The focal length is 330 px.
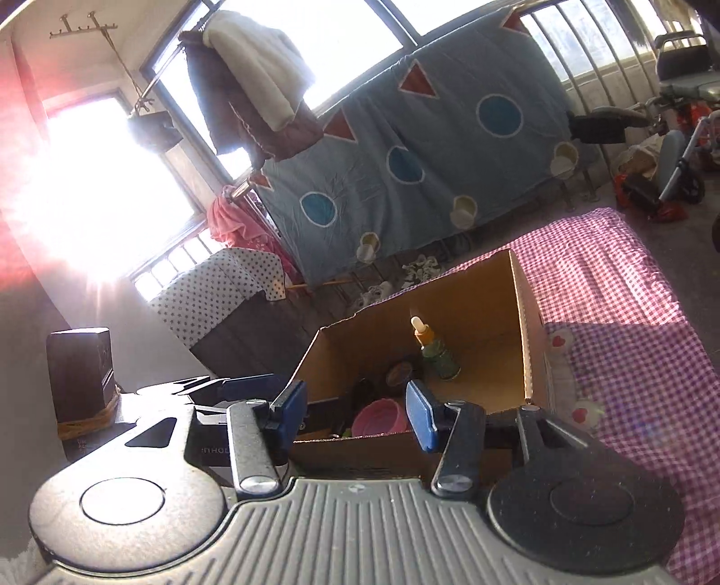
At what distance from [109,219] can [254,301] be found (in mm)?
1163

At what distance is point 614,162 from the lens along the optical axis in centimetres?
110.1

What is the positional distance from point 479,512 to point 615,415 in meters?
0.269

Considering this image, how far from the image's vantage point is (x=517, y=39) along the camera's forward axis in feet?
3.069

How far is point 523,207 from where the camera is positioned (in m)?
1.418

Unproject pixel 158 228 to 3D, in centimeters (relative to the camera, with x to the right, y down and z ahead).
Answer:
(-126.4, -49.7, 182.6)

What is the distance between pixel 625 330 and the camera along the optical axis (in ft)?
0.886

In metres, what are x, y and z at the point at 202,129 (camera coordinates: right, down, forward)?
(-1.076, -1.231, 1.924)

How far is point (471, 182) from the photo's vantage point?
1397 mm

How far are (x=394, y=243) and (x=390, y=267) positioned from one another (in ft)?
0.566

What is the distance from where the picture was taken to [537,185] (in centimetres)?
129.2

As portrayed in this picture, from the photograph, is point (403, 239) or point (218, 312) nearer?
point (218, 312)

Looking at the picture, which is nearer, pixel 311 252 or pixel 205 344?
pixel 205 344

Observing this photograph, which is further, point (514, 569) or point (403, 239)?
point (403, 239)

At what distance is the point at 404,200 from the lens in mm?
1544

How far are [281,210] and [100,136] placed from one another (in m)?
1.434

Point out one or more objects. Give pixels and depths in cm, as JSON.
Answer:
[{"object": "bottle", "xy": [435, 349], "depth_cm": 37.7}, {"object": "dark speaker", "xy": [81, 374], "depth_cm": 13.5}, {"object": "box", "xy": [522, 324], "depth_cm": 23.8}]

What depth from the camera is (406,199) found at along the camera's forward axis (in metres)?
1.536
